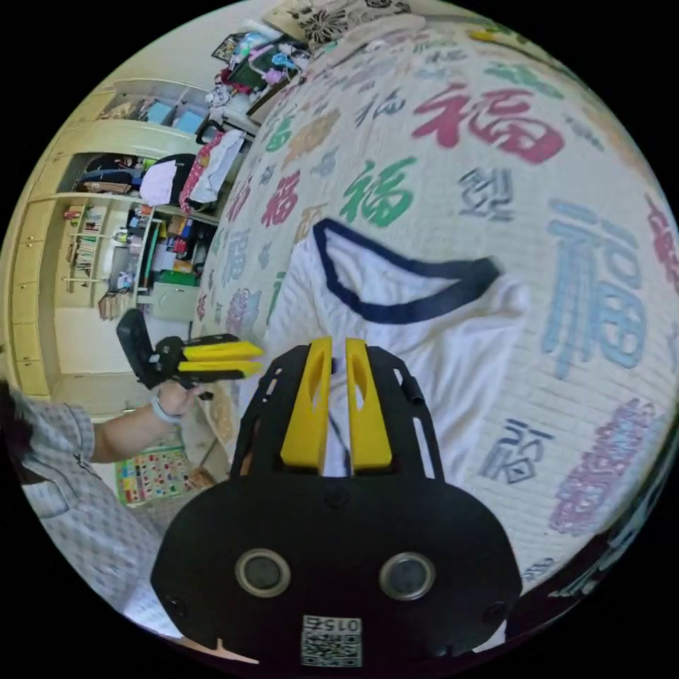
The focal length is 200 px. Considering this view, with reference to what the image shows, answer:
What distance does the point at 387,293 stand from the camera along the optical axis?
0.20 metres

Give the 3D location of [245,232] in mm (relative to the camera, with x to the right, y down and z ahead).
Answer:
(-241, -285, 423)

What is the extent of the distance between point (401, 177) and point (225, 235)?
595mm

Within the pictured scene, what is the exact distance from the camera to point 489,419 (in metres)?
0.14

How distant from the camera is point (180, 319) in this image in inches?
71.55

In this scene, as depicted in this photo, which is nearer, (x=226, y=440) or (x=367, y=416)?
(x=367, y=416)

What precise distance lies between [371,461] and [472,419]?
0.14 meters

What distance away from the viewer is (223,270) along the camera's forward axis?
0.51 m

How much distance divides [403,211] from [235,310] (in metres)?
0.41

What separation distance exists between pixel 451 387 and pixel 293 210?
0.36 meters

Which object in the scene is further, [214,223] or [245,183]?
[214,223]

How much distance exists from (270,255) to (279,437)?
35.6 centimetres

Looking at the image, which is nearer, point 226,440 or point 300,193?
point 300,193

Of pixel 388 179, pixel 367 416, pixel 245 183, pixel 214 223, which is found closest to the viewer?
pixel 367 416

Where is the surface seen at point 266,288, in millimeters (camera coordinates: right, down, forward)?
(-136, -103, 341)

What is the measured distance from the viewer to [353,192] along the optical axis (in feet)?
0.71

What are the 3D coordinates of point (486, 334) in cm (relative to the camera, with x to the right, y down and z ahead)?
(12.1, -0.9, 14.0)

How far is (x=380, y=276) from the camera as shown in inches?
7.84

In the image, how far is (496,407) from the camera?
0.13m

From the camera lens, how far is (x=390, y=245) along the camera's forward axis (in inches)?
7.49

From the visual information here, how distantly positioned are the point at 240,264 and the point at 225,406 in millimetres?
377

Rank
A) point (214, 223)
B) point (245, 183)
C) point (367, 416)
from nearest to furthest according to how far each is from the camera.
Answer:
point (367, 416) < point (245, 183) < point (214, 223)

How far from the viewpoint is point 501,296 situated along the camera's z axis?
0.13 meters
